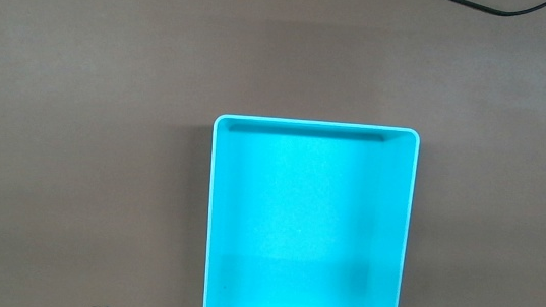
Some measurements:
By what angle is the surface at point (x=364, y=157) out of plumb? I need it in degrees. About 87°
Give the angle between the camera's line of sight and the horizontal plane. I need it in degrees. About 86°
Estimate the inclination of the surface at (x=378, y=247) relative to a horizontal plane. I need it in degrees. About 88°
